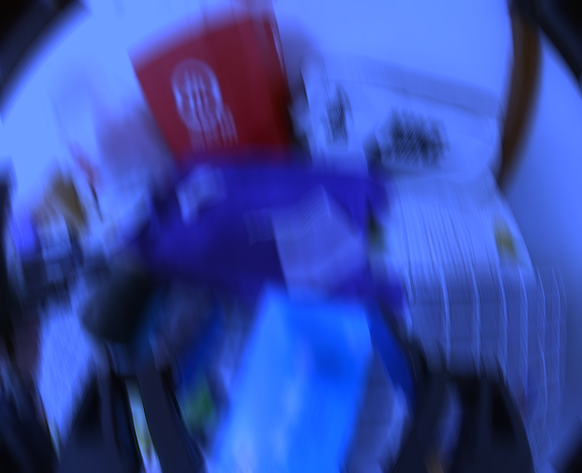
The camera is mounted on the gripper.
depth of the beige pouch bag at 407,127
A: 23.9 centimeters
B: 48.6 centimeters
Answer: A
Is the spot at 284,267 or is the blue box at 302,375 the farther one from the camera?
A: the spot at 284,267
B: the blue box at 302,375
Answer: A
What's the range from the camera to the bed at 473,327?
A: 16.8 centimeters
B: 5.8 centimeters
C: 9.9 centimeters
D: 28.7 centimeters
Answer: A
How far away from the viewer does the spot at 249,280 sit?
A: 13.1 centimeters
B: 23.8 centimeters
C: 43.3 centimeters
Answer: B
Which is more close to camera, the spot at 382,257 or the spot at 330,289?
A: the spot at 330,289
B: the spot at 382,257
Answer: A
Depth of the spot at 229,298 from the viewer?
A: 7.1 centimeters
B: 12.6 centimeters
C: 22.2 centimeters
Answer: C
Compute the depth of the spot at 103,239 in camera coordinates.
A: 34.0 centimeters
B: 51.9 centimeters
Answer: A
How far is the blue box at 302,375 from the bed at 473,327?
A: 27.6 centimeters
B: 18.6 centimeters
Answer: B
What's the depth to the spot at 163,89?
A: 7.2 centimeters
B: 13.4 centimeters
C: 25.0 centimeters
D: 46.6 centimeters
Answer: C
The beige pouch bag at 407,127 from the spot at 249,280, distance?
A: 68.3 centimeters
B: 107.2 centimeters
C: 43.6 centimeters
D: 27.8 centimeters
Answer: D
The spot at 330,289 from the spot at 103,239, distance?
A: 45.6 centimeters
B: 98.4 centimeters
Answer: A
